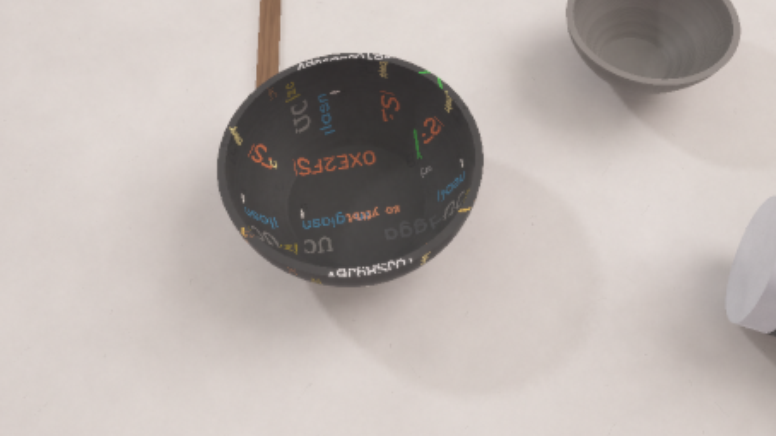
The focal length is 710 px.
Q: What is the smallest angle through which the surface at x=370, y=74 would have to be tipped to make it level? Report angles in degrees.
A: 80°
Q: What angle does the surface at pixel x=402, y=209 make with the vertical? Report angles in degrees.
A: 90°
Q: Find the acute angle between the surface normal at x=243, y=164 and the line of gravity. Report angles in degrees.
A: 70°
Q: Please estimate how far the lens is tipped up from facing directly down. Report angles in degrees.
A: 29°
